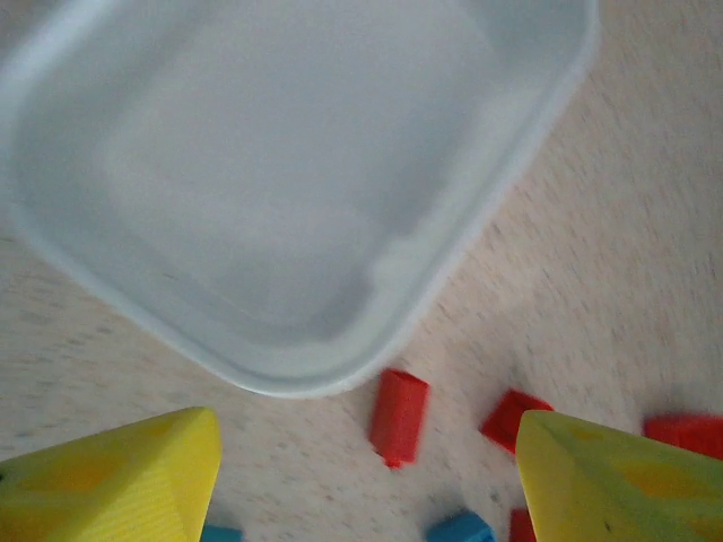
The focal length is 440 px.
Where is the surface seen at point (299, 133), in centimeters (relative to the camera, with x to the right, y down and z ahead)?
(-3.1, -7.0, 22.4)

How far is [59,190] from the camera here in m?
0.197

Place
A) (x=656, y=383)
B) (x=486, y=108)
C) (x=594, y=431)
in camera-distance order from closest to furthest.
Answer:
(x=594, y=431), (x=486, y=108), (x=656, y=383)

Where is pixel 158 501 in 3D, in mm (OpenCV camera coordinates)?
(-32, 36, 68)

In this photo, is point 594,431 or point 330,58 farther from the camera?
point 330,58

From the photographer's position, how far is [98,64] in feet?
0.666

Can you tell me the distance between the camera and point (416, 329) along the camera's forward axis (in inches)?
9.45

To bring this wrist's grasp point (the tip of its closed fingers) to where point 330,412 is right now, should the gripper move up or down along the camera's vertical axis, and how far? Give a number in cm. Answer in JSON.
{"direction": "down", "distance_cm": 3.9}

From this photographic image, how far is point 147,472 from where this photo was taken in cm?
6.5

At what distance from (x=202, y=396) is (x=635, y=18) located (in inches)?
13.81

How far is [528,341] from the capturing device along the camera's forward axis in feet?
0.848

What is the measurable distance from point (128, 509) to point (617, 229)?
0.297 metres

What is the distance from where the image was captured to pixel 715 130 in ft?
0.991

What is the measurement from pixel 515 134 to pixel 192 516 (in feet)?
0.613

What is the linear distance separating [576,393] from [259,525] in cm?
19.6

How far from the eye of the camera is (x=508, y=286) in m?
0.256

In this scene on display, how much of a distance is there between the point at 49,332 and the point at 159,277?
0.052 m

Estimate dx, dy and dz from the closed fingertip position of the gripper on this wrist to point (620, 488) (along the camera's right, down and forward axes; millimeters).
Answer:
(35, -4, -33)

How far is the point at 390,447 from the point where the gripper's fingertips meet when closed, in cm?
12.4

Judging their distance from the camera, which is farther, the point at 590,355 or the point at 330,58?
the point at 590,355

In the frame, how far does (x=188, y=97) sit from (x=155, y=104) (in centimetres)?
1.5

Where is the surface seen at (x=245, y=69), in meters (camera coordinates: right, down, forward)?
(-0.058, -0.100, 0.218)

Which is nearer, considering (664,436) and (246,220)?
(246,220)

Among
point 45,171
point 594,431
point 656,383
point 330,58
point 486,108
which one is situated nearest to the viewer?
point 594,431

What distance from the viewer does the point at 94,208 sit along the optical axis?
0.659 ft

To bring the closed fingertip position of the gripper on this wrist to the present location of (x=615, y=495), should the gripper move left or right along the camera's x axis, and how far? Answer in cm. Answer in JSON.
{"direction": "right", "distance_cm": 3.3}

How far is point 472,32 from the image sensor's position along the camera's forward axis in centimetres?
24.3
